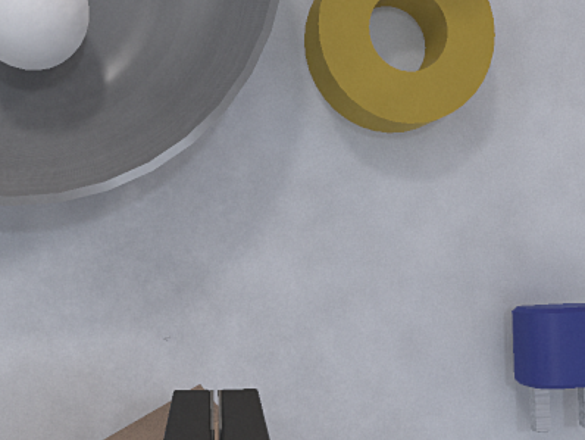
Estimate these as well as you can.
lateral gap from the gripper to the roll of tape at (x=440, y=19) (cm; count right as positive) = 9
lateral gap from the gripper to the ball (cm; count right as positive) = -6
lateral gap from the gripper to the plug (cm; positive means right) = 14
the ball above/below tool axis (wrist cam) (cm; positive means up) = 9
wrist frame vert delta from the gripper axis to the spot at (x=174, y=149) (cm; use signs: + is up) = 4
remaining end effector advance to the plug (cm) = 10
EE-frame vertical error the roll of tape (cm; positive means up) = 8
